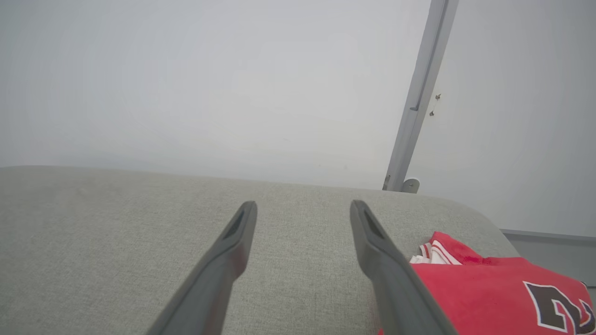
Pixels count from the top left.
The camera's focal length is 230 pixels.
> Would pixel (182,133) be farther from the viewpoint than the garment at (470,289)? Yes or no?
Yes.
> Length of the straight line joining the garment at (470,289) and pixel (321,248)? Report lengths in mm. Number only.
160
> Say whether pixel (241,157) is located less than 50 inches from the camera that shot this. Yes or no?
Yes.
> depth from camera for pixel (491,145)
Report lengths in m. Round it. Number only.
0.57
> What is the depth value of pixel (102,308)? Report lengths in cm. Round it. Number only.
24
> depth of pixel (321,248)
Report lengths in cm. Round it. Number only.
30
